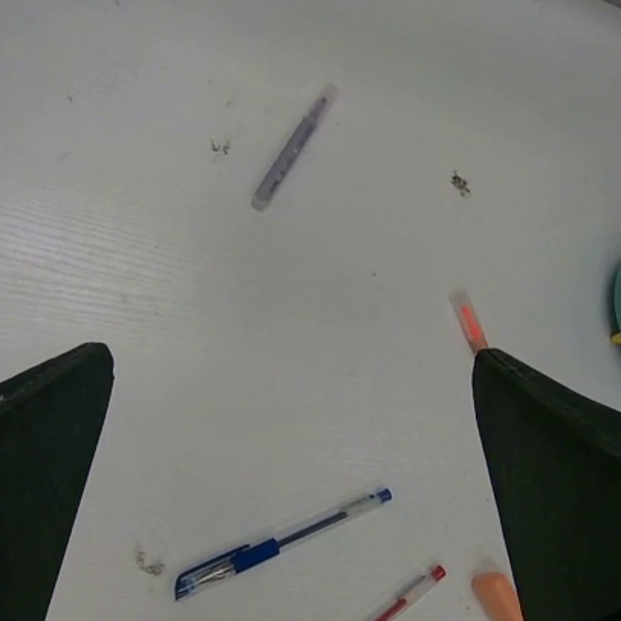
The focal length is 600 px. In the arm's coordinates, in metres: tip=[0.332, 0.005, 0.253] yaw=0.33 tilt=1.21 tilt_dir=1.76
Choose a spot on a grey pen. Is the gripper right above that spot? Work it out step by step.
Grey pen: pixel (288, 156)
Going straight down, the gripper lands at: (158, 425)
Offset right in the picture ≈ 0.075 m
Offset up in the picture ≈ 0.193 m
Picture right, in the arm's axes = (cos(yaw), sin(yaw)) = (cos(0.33), sin(0.33)) = (0.946, 0.324)
Picture up, in the arm's axes = (-sin(yaw), cos(yaw)) = (-0.324, 0.946)
Move = offset right × picture right + offset up × picture up = 0.075 × (0.946, 0.324) + 0.193 × (-0.324, 0.946) = (0.008, 0.207) m
New position = tip + move = (0.332, 0.005) + (0.008, 0.207) = (0.340, 0.212) m
Length of the move = √(0.008² + 0.207²) = 0.207 m
Lined up (within 0.02 m)? 0.207 ≥ 0.02, so no
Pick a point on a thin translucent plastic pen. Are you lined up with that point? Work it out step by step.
Thin translucent plastic pen: pixel (230, 563)
Going straight down, the gripper lands at: (158, 425)
Offset right in the picture ≈ 0.048 m
Offset up in the picture ≈ -0.079 m
Picture right, in the arm's axes = (cos(yaw), sin(yaw)) = (cos(0.33), sin(0.33)) = (0.946, 0.324)
Picture up, in the arm's axes = (-sin(yaw), cos(yaw)) = (-0.324, 0.946)
Move = offset right × picture right + offset up × picture up = 0.048 × (0.946, 0.324) + (-0.079) × (-0.324, 0.946) = (0.071, -0.059) m
New position = tip + move = (0.332, 0.005) + (0.071, -0.059) = (0.403, -0.054) m
Length of the move = √(0.071² + (-0.059)²) = 0.092 m
Lined up (within 0.02 m)? 0.092 ≥ 0.02, so no
